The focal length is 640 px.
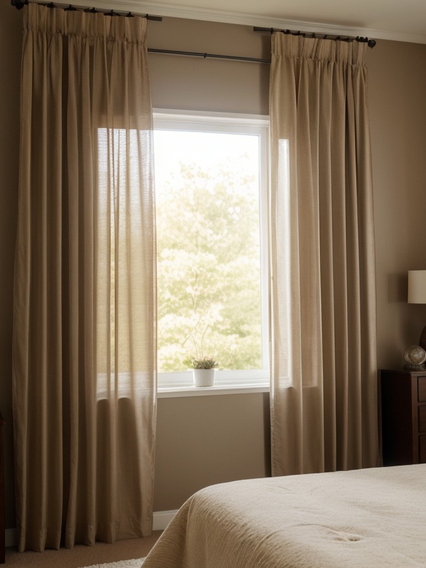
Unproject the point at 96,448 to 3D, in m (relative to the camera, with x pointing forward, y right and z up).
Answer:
(3.56, -0.64, -0.91)

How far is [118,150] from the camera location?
3.65m

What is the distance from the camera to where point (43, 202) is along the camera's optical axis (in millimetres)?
3491

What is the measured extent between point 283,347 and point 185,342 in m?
0.61

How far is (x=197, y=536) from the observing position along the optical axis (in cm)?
214

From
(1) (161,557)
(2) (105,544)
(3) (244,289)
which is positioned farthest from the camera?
(3) (244,289)

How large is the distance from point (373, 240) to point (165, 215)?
4.45 ft

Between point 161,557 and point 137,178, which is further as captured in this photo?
point 137,178

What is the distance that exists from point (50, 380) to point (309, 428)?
1.60 metres

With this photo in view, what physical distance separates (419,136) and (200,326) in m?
2.04

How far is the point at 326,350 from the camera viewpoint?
13.1 feet

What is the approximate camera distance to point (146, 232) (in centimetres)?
368

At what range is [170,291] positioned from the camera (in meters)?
3.99

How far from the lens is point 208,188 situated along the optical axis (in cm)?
411

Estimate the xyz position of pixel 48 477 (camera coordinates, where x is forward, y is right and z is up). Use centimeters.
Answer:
(348, -89, -105)

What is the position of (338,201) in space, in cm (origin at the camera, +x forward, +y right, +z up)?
(404, 80, 53)

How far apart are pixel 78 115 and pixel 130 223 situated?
69 centimetres

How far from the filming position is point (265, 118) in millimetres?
4058

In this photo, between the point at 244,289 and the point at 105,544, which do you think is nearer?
the point at 105,544

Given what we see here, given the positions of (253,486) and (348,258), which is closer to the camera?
(253,486)

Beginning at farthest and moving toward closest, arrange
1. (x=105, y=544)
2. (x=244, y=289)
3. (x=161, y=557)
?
(x=244, y=289) → (x=105, y=544) → (x=161, y=557)

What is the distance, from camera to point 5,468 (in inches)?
139

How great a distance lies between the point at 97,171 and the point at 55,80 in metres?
0.56
